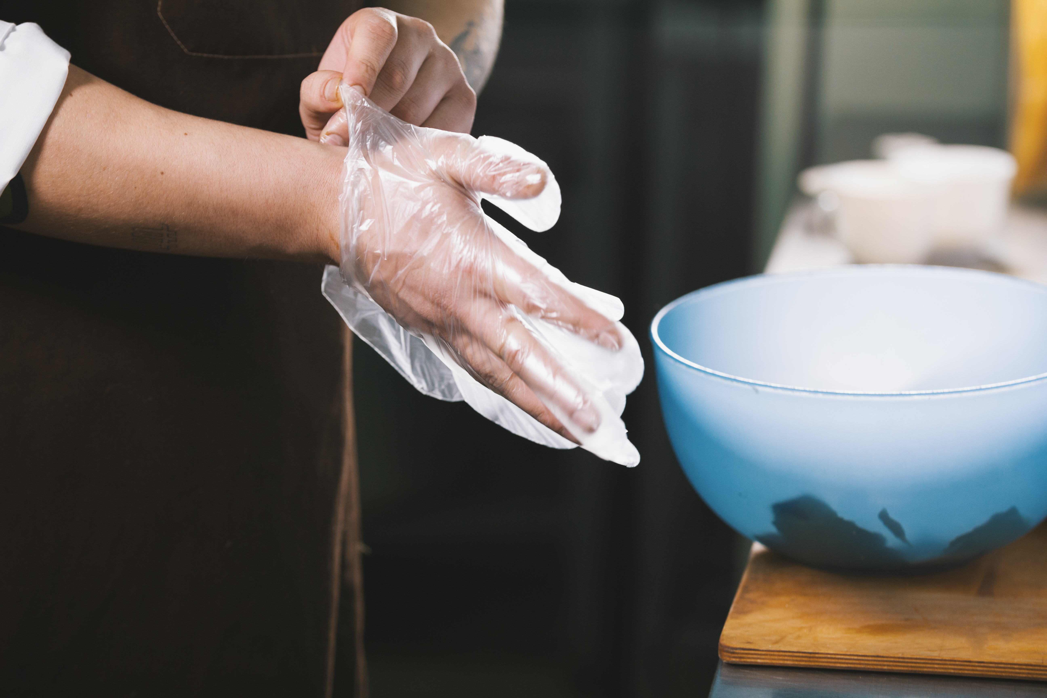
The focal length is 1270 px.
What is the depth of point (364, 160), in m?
0.700
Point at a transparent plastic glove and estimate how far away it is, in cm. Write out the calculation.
Location: (474, 285)
Edge pixels: (342, 87), (625, 464)
Span in pixels = √((625 − 342)² + (464 − 87)²) = 471 px
True span ≈ 25.0 cm
Depth = focal length × true span ÷ span in pixels = 1270 × 25.0 ÷ 471 = 67.4 cm
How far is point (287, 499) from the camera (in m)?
0.909
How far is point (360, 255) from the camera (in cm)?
69.2
